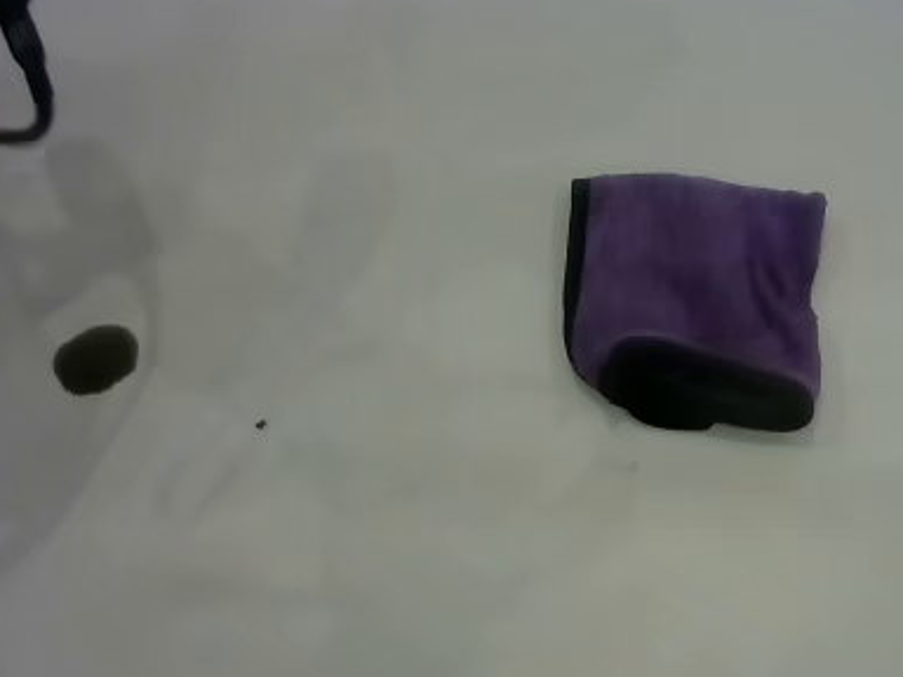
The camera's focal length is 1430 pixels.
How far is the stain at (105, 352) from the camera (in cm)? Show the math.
Real size: about 3.4 cm
Edge pixels: (62, 382), (132, 335)
Size in pixels = sqrt((132 - 62)^2 + (382 - 335)^2) = 84 px
Depth = focal length * real size / size in pixels = 1430 * 3.4 / 84 = 57.9 cm
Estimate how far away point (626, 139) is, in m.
0.653
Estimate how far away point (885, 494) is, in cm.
55.0
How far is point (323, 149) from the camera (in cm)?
65.6
